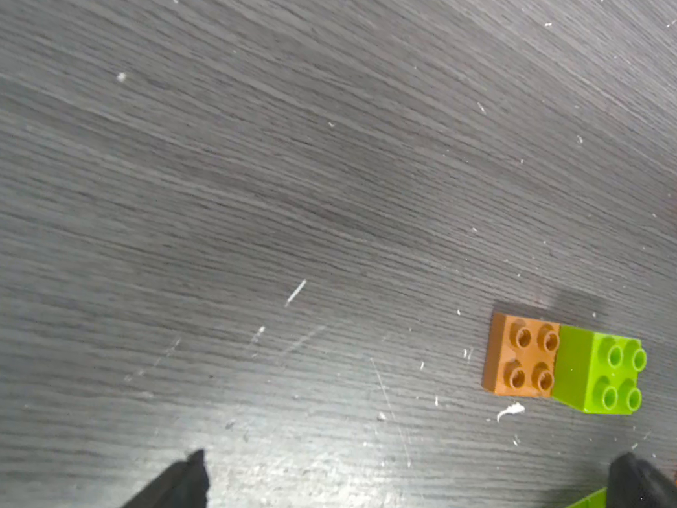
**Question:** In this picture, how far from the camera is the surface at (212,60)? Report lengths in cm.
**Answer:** Somewhere near 14.6 cm.

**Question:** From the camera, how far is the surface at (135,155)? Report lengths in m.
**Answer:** It's 0.140 m away.

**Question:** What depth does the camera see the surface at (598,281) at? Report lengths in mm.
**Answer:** 209 mm or so.

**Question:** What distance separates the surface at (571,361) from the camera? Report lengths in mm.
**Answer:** Its depth is about 179 mm.

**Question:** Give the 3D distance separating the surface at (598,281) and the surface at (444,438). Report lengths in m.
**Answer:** Best guess: 0.111 m.

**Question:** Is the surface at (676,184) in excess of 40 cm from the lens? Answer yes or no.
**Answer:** No

